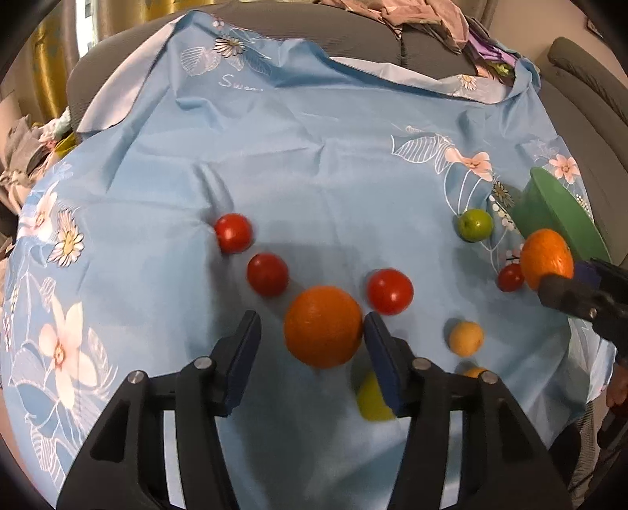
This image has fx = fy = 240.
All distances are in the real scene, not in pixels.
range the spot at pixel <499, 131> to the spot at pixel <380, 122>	18.8in.
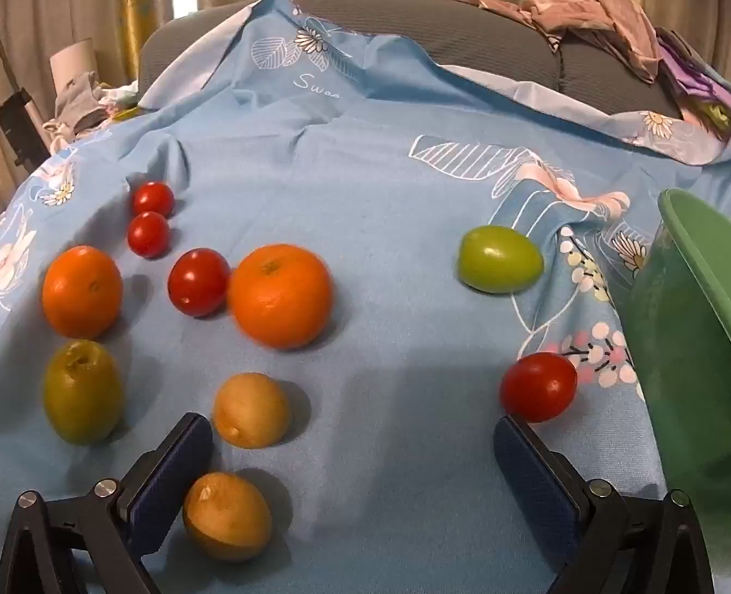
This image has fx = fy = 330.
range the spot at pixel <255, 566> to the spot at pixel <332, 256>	5.7in.
